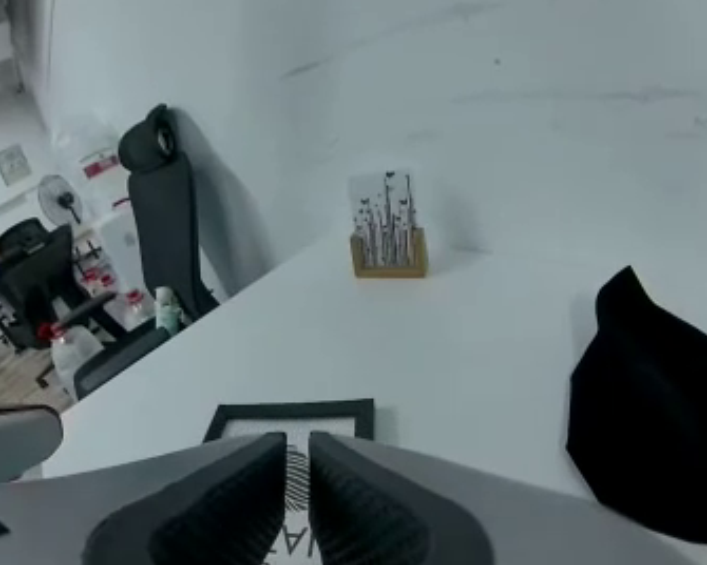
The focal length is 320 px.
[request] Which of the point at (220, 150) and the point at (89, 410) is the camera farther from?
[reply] I'd go with the point at (220, 150).
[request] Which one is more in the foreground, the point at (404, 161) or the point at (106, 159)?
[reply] Looks like the point at (404, 161).
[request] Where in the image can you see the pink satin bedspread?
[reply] I can't find the pink satin bedspread in this picture.
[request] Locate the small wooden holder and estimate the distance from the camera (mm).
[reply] (387, 247), 454 mm
